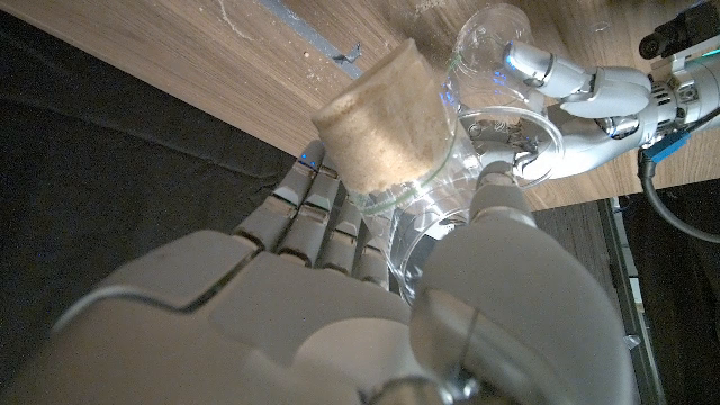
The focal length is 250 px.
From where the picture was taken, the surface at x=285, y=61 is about 34.8 cm away.
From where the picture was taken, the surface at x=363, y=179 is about 10.8 cm away.
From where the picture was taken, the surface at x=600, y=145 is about 20.4 cm away.
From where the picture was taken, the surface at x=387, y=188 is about 10.7 cm away.
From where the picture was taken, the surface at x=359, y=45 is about 31.4 cm away.
